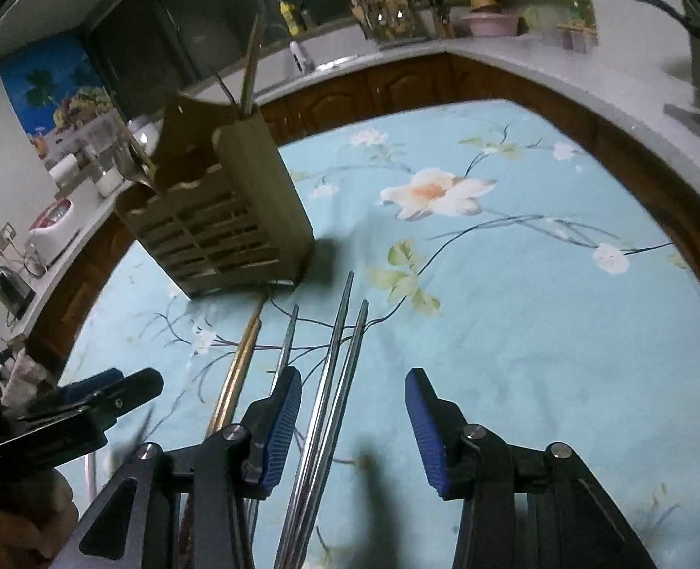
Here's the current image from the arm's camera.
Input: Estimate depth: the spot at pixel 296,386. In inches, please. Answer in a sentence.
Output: The range from the camera to the spot at pixel 296,386 is 4.5 inches.
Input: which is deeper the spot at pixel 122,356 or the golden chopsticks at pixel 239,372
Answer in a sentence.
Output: Ranking the spot at pixel 122,356 and the golden chopsticks at pixel 239,372 by depth, the farther comes out as the spot at pixel 122,356.
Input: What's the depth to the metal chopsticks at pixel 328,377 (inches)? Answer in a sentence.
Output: The estimated depth of the metal chopsticks at pixel 328,377 from the camera is 7.1 inches.
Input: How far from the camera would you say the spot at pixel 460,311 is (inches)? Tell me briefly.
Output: The spot at pixel 460,311 sits 7.1 inches from the camera.
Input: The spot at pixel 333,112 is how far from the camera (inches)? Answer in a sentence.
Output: The scene depth at the spot at pixel 333,112 is 45.8 inches.
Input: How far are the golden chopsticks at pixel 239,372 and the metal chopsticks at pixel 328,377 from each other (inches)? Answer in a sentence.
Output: A straight line from the golden chopsticks at pixel 239,372 to the metal chopsticks at pixel 328,377 would be 2.9 inches long.
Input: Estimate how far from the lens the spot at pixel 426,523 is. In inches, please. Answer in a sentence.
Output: From the viewpoint of this photo, the spot at pixel 426,523 is 4.2 inches away.
